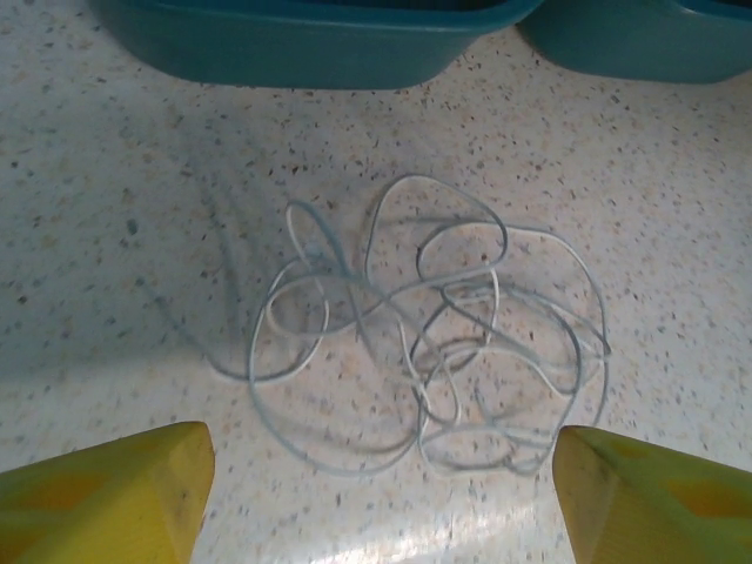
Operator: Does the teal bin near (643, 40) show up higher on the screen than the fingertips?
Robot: yes
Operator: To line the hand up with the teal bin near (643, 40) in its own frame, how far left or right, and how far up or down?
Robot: right 10.0 centimetres, up 7.6 centimetres
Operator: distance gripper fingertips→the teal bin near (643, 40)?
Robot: about 18.3 centimetres
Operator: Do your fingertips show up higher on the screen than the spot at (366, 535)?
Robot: yes
